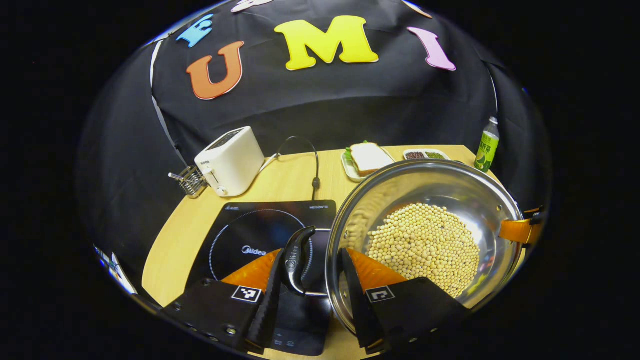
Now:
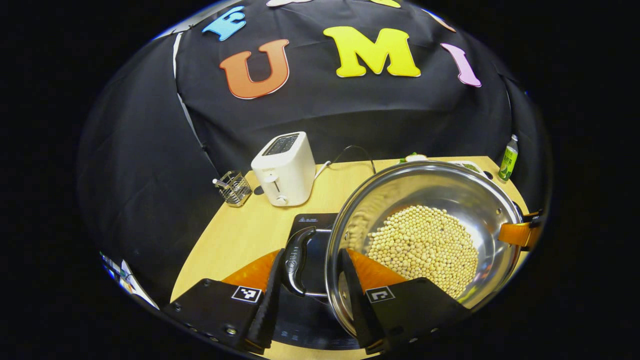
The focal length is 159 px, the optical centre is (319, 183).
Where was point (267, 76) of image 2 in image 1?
[224, 76]
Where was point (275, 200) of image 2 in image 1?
[217, 191]
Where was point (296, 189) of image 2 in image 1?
[233, 180]
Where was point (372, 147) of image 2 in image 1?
[323, 138]
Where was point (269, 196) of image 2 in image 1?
[213, 188]
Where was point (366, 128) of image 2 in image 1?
[317, 119]
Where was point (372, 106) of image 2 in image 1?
[322, 96]
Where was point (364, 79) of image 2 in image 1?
[315, 70]
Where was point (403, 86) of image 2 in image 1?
[358, 73]
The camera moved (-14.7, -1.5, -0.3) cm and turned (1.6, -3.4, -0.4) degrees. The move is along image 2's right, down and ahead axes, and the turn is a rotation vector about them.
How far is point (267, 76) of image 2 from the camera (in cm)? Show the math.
In image 1: (224, 76)
Lens distortion: too large to triangulate
Depth: about 43.0 cm
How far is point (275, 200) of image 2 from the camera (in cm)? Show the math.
In image 1: (217, 191)
Lens distortion: too large to triangulate
Depth: about 40.5 cm
